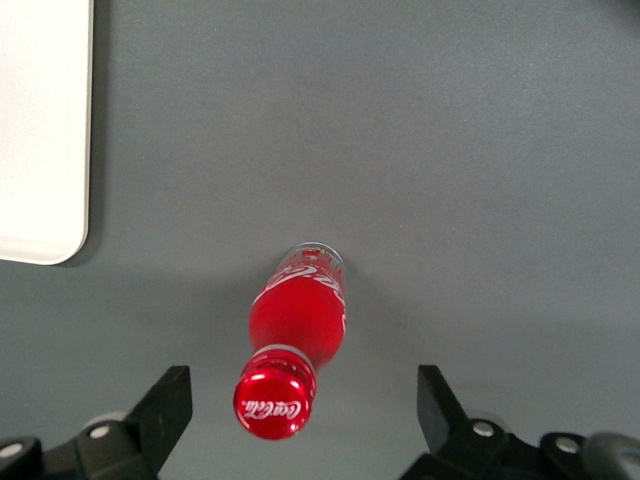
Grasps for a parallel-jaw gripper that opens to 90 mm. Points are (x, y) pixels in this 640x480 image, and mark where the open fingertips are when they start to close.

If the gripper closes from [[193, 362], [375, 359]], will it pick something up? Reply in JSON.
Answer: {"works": true}

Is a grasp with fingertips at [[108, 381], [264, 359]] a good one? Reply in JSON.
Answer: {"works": false, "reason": "finger_hits_object"}

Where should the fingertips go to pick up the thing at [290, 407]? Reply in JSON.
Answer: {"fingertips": [[222, 346], [342, 375]]}

